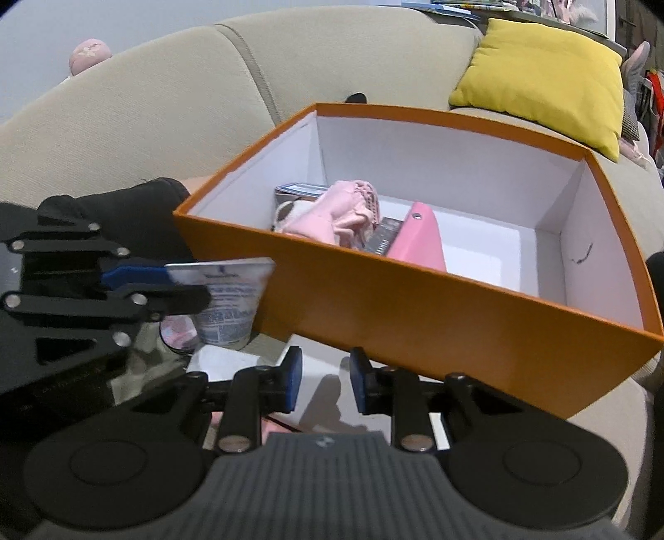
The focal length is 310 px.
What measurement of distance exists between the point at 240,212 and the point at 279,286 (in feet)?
0.320

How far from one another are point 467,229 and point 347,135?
16.2 cm

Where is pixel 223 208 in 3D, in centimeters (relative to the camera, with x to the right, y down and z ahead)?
(-8.1, -5.6, 21.7)

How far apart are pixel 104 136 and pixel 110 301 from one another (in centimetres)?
28.5

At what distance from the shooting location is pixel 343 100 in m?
0.440

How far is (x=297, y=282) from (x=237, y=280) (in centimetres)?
3.3

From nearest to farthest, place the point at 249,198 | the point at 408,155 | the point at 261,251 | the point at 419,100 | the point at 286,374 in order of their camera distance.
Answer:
the point at 286,374 < the point at 261,251 < the point at 249,198 < the point at 408,155 < the point at 419,100

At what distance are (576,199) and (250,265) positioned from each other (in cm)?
30.3

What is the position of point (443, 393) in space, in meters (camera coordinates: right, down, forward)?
(0.035, 0.034, 0.087)

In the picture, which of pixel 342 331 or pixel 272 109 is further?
pixel 272 109

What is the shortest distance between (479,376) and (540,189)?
21.6 centimetres

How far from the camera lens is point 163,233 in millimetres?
246

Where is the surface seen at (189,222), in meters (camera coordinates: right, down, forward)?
(-0.086, -0.036, 0.169)

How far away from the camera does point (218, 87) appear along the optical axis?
0.327 meters

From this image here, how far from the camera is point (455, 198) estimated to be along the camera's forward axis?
0.309 metres

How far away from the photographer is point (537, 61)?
1.579ft

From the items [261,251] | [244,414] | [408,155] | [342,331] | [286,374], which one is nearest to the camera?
[244,414]

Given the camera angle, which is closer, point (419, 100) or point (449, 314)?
point (449, 314)

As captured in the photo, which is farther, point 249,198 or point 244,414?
point 249,198

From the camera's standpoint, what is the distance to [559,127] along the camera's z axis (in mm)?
473

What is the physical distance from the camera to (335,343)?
0.198 metres

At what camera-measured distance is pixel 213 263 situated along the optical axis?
0.151m

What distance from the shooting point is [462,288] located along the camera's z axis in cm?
11.5
